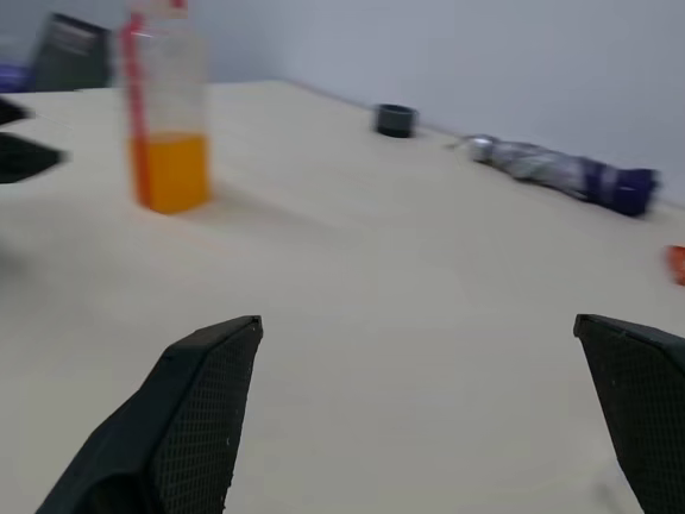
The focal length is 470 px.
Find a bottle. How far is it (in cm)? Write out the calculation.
Location: (165, 68)
Edges: (128, 108), (205, 105)
Size in pixels = √((205 − 128)² + (108 − 105)²) = 77 px
Actual size ≈ 5.8 cm
Depth = focal length × actual size ÷ size in pixels = 470 × 5.8 ÷ 77 = 35.4 cm
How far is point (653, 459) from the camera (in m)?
0.07
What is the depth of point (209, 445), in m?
0.07
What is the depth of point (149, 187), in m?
0.38
